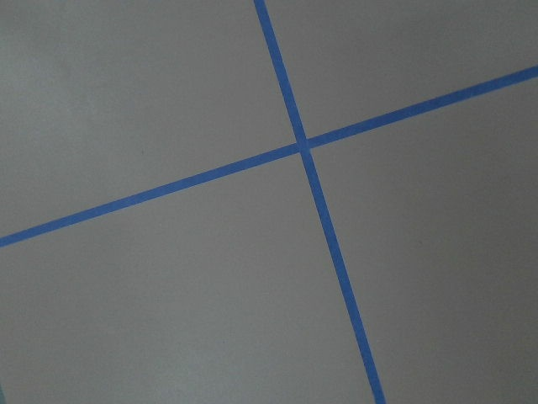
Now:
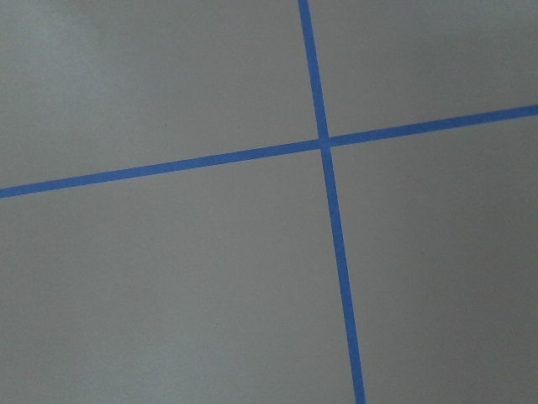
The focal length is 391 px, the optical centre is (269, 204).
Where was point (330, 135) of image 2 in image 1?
[308, 136]
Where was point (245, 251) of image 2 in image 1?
[240, 266]
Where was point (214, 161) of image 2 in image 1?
[196, 180]
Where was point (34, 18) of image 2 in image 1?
[0, 66]
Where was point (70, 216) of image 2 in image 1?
[66, 256]
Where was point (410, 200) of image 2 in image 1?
[400, 191]
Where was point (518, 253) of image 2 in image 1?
[521, 229]
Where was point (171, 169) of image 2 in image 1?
[156, 195]
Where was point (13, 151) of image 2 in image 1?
[2, 200]
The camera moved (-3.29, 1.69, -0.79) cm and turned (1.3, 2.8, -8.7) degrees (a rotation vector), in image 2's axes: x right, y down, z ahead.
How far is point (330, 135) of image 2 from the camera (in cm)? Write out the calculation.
Match in image 1: (308, 136)
Lens distortion: small
Corrected for the turn = (308, 136) rotated by (-1.3, -2.8, 8.7) degrees = (298, 151)
Shift in x = 298 - 330 = -32 px
Pixels from centre = 298 - 269 = 29 px
Depth = (focal length · move right - pixels from centre · move ahead) / shift = (391 · (-3.29) - 29 · (-0.79)) / (-32) = (-1286.39 - (-22.91)) / (-32) = -1263.48 / (-32) = 39.5 cm
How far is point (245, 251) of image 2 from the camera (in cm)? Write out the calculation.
Match in image 1: (240, 266)
Lens distortion: small
Corrected for the turn = (240, 266) rotated by (-1.3, -2.8, 8.7) degrees = (211, 269)
Shift in x = 211 - 245 = -34 px
Pixels from centre = 211 - 269 = -58 px
Depth = (focal length · move right - pixels from centre · move ahead) / shift = (391 · (-3.29) - (-58) · (-0.79)) / (-34) = (-1286.39 - 45.82) / (-34) = -1332.21 / (-34) = 39.2 cm
